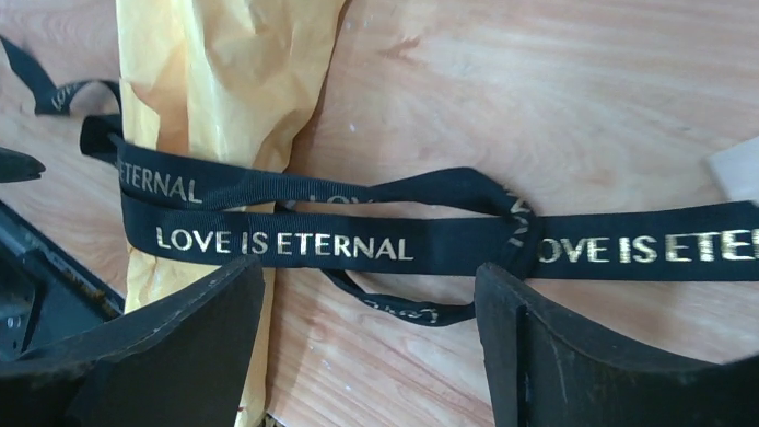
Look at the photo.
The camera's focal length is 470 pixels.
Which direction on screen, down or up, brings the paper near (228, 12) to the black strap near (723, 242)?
Down
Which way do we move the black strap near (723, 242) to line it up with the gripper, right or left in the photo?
Left
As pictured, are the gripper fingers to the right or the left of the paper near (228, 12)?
Right
